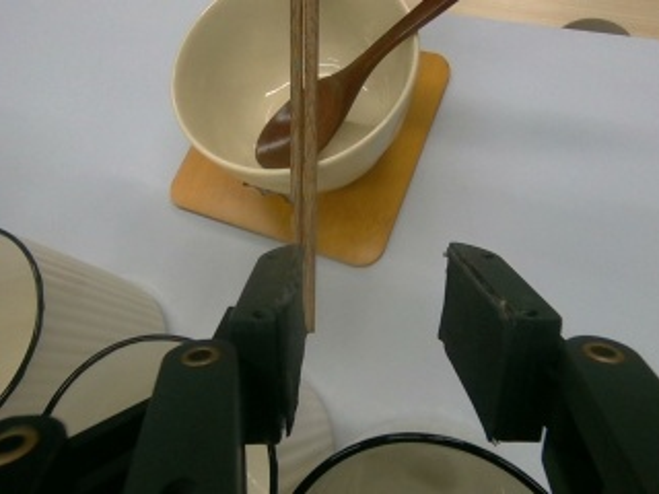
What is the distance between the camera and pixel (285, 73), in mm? about 265 millimeters
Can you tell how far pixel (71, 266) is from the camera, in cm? about 19.7 centimeters
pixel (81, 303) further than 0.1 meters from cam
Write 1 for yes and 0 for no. 1
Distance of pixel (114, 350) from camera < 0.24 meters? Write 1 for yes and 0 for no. 1
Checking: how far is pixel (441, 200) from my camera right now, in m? about 0.245 meters
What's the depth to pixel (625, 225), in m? about 0.222 meters
